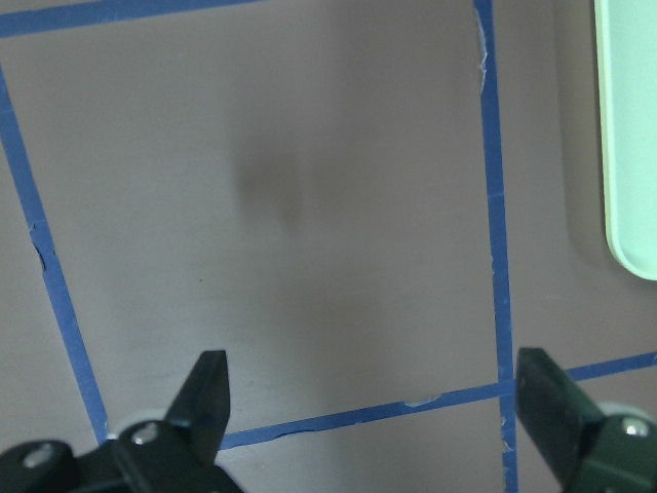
Operator: For the next grasp on the smooth mint-green tray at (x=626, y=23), shift left or shift right?
A) right
B) left
Robot: A)
Operator: Along the gripper's pointing direction, how far is the fingertip plane from the smooth mint-green tray?
A) 12cm
B) 8cm
Robot: A)
Operator: What vertical offset, in the gripper frame, lies between the smooth mint-green tray and the gripper's approach axis?
A) up: 13cm
B) down: 13cm
Robot: A)
